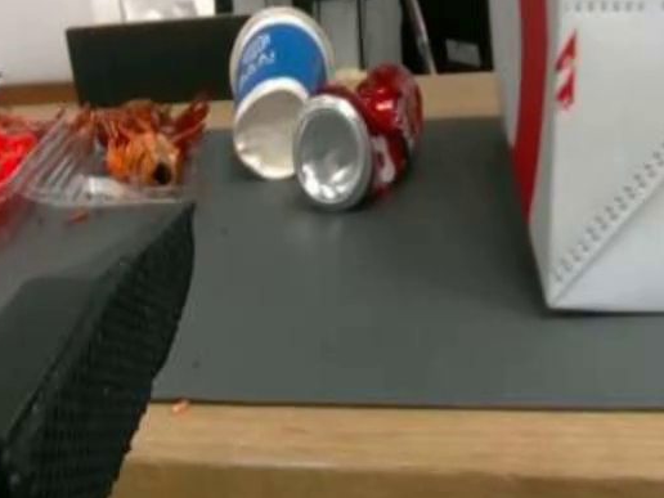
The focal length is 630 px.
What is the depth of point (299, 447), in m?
0.202
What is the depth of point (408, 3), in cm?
260.9
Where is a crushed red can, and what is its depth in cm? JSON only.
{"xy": [357, 137], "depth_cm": 39.4}
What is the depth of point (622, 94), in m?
0.238
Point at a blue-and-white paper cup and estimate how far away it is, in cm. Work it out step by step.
Position in the image: (283, 53)
Edge pixels: (242, 162), (300, 12)
Apparent size = sqrt((300 - 242)^2 + (162 - 12)^2) = 161 px
Physical size ≈ 13.1 cm
Depth = focal length * physical size / apparent size = 630 * 13.1 / 161 = 51.3 cm
